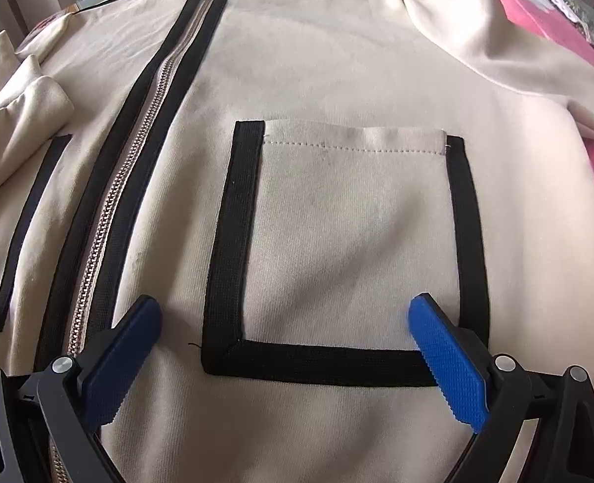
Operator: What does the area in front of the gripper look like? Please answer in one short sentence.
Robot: A beige garment with black trim is spread out and fills most of the view, with some pink material at the right edge.
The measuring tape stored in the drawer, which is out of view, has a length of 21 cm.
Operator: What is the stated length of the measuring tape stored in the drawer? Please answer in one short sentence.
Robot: The measuring tape is stated to be 21 cm long.
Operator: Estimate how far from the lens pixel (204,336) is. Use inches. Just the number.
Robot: 4.1
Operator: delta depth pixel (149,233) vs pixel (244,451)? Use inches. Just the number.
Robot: 1.1
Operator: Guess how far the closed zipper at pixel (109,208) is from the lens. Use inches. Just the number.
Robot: 4.8
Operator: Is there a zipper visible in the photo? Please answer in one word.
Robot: Yes
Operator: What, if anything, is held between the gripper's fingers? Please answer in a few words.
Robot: Nothing is visibly gripped.
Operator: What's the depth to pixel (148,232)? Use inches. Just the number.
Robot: 4.6
